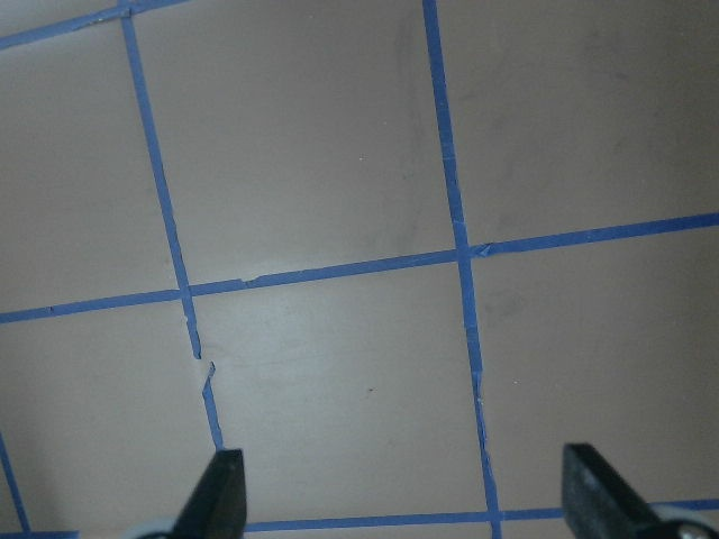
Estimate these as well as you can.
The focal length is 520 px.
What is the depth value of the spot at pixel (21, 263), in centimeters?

Approximately 48.6 cm.

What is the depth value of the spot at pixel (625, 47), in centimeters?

Approximately 37.5 cm.

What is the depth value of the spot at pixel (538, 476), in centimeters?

Approximately 45.3 cm.

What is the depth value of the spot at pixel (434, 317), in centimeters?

Approximately 43.8 cm.

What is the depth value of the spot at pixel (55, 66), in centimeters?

Approximately 44.2 cm.

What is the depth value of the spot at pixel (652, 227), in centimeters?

Approximately 39.8 cm.

